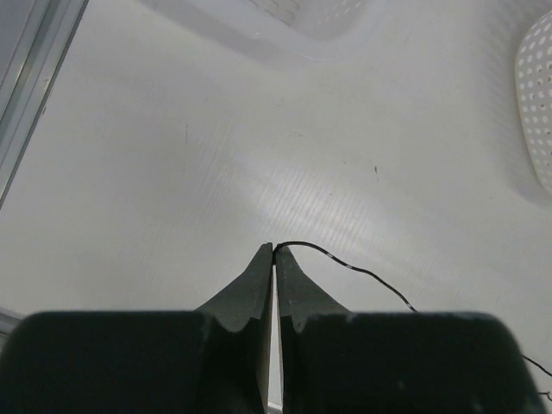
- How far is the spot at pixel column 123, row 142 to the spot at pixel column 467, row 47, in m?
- My estimate is 0.34 m.
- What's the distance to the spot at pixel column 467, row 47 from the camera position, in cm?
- 32 cm from the camera.
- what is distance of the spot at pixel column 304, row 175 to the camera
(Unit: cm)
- Looks like 32 cm.
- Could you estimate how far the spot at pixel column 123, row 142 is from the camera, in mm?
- The depth is 302 mm.
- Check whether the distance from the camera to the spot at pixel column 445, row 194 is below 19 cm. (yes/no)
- No
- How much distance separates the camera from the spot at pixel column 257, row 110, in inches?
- The camera is 12 in from the spot at pixel column 257, row 110.
